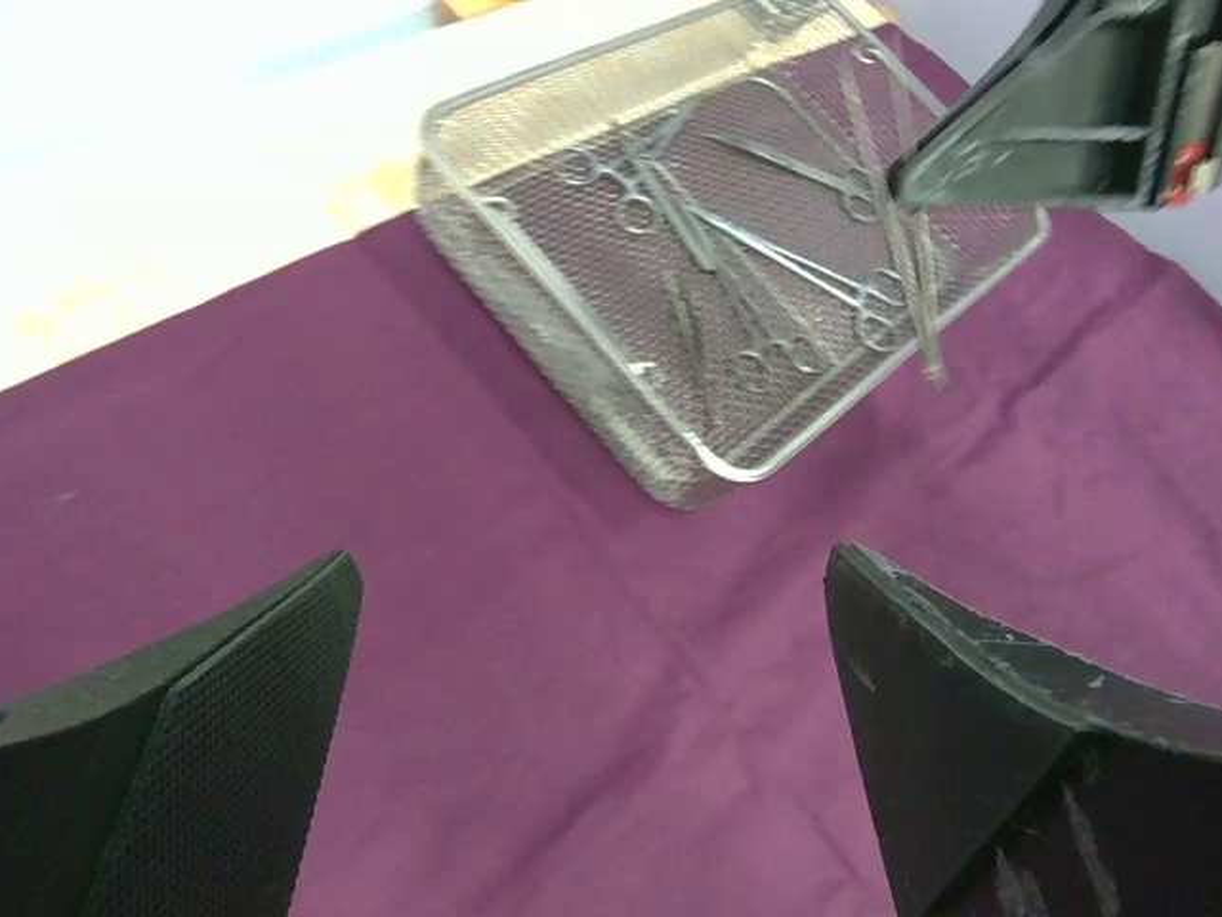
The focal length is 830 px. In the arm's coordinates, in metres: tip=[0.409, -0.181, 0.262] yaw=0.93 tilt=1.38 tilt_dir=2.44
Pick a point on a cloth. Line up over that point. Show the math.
Cloth: pixel (592, 749)
Spot straight below the gripper: (442, 765)
Gap right in the image ≈ 0.066 m
Gap up in the image ≈ 0.010 m
Image right, in the arm's axes = (cos(yaw), sin(yaw)) = (cos(0.93), sin(0.93)) = (0.598, 0.802)
Image up, in the arm's axes = (-sin(yaw), cos(yaw)) = (-0.802, 0.598)
Move = gap right · image right + gap up · image up = 0.066 · (0.598, 0.802) + 0.010 · (-0.802, 0.598) = (0.031, 0.059) m
New position = tip + move = (0.409, -0.181) + (0.031, 0.059) = (0.440, -0.122) m
Distance to move = √(0.031² + 0.059²) = 0.067 m
Lined up to begin with (within 0.02 m)? 0.067 ≥ 0.02, so no
